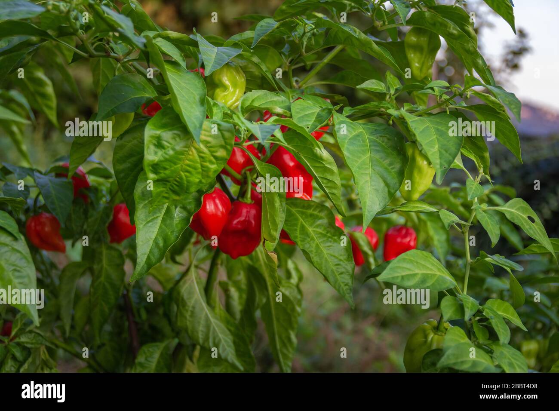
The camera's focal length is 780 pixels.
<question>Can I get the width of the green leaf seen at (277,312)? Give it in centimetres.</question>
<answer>3.7 centimetres</answer>
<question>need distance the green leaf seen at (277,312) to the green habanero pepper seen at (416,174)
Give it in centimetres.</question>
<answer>21.9 centimetres</answer>
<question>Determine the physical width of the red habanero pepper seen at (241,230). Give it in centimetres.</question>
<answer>3.0 centimetres</answer>
